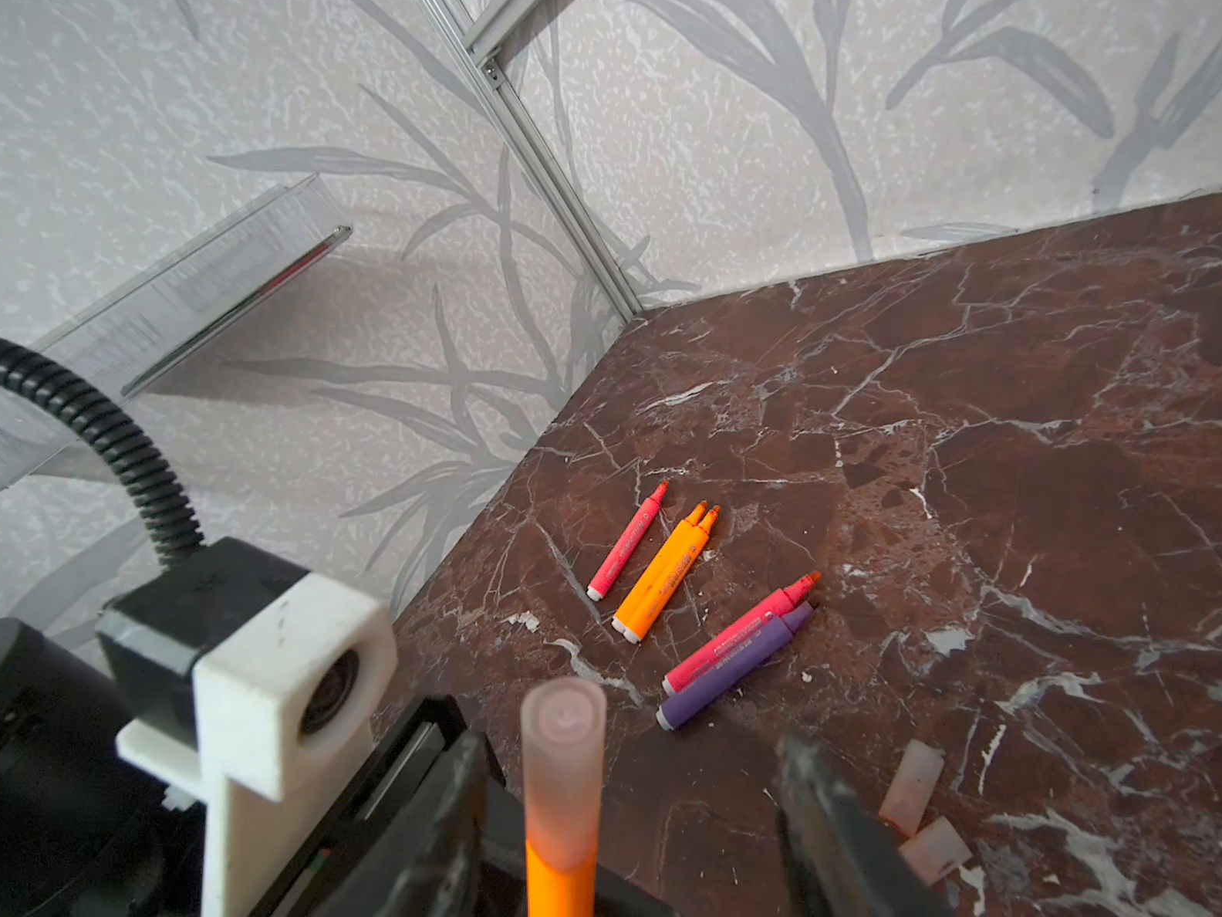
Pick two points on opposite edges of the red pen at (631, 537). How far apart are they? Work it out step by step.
Actual span ≈ 12.2 cm
Edge pixels: (591, 599), (667, 482)
Span in pixels = √((667 − 591)² + (599 − 482)²) = 140 px
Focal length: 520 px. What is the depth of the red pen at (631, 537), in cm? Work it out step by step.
Distance from the camera = focal length × actual span ÷ span in pixels = 520 × 12.2 ÷ 140 = 45.3 cm
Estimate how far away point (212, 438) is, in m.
0.555
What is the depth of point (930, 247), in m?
0.544
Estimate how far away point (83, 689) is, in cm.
15.4
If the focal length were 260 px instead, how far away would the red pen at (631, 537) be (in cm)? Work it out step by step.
Distance from the camera = focal length × actual span ÷ span in pixels = 260 × 12.2 ÷ 140 = 22.7 cm
